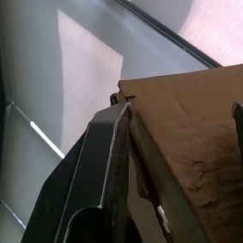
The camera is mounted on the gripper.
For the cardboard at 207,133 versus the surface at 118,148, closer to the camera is the surface at 118,148.
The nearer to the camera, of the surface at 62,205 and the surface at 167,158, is the surface at 62,205.
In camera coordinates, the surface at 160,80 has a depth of 12.2 centimetres.
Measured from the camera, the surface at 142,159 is 10.8 centimetres away.
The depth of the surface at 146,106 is 11.1 centimetres.
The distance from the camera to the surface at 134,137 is 11.2 centimetres.
